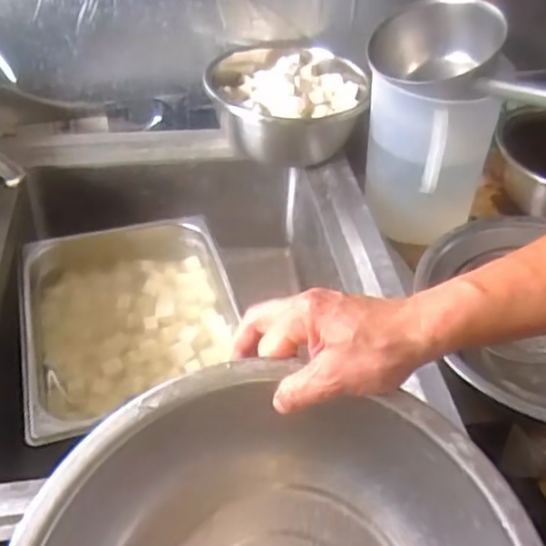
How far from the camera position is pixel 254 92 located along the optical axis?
1.012 metres

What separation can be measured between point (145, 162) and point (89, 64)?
19.7 cm

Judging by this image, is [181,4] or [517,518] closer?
[517,518]

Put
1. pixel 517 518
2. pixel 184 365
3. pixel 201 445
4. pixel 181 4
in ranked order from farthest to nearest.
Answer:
pixel 181 4 > pixel 184 365 > pixel 201 445 > pixel 517 518

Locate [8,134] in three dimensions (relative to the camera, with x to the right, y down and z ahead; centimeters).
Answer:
(-43.7, -23.2, 109.5)

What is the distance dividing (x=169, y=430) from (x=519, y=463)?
44.8 centimetres

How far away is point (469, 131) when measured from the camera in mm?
852

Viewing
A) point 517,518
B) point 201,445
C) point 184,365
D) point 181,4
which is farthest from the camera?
point 181,4

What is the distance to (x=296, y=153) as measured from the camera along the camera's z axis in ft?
3.190

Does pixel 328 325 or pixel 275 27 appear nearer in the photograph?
pixel 328 325

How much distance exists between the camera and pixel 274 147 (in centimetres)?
95.5

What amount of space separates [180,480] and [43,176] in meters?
0.606

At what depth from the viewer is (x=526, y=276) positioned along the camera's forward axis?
1.469ft

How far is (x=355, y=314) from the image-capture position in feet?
1.515

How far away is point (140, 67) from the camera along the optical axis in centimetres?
106.7

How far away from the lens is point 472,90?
80.1 cm

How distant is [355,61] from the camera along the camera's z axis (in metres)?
1.034

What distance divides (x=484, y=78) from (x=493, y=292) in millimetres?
461

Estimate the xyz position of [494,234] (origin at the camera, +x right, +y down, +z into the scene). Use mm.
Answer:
(303, -56, 906)

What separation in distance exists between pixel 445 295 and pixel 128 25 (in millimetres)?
755

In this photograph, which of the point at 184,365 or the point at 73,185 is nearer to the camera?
the point at 184,365

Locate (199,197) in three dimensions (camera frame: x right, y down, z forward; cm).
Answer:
(-11.6, -12.5, 106.8)

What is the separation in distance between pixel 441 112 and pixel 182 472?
0.538 meters
